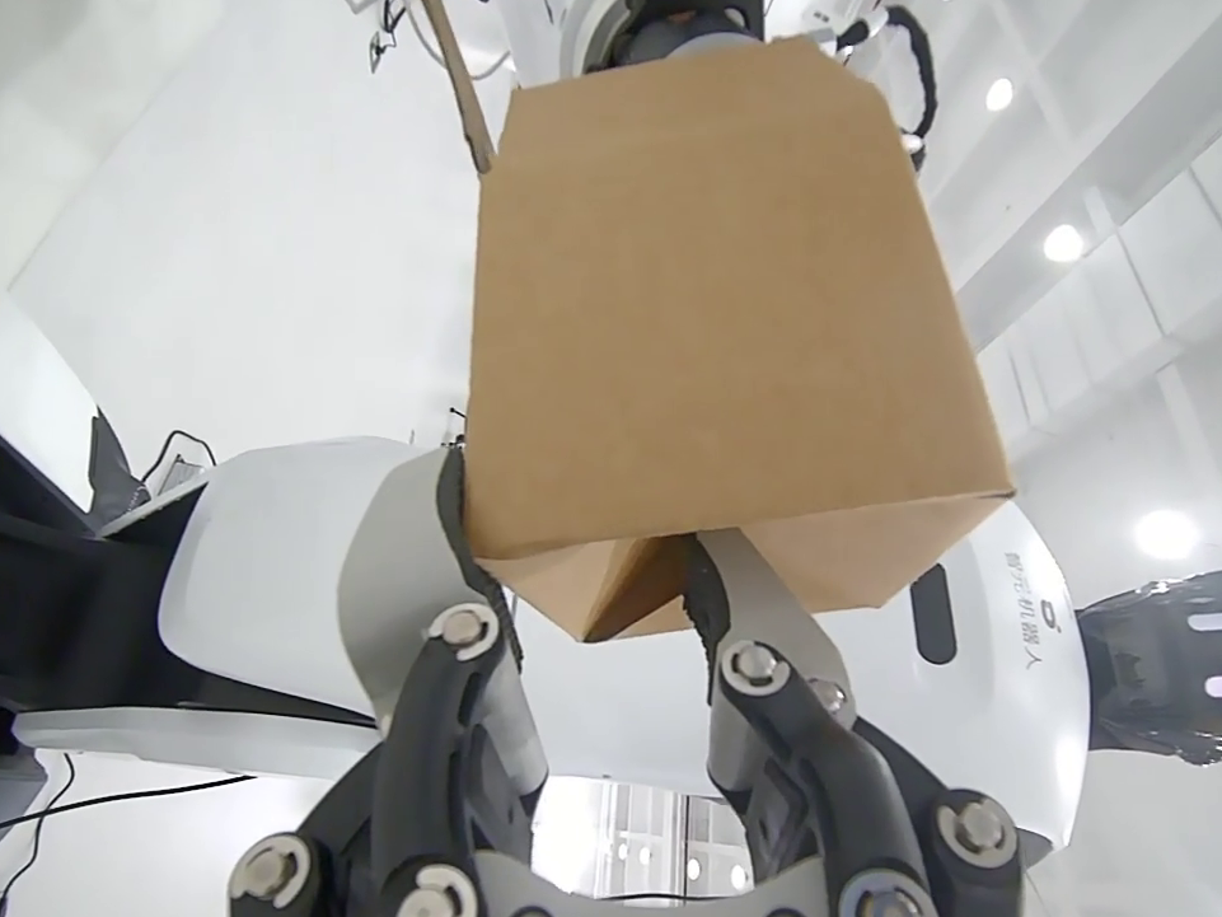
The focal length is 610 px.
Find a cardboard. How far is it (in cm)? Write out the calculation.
Position in the image: (716, 324)
Edge pixels: (471, 367), (955, 308)
Apparent size = sqrt((955 - 471)**2 + (367 - 308)**2) = 488 px
Actual size ~ 8.2 cm
Distance = focal length * actual size / apparent size = 610 * 8.2 / 488 = 10.2 cm
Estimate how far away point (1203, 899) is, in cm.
342.8
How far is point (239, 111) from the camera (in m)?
1.532
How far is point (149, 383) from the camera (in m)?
1.364
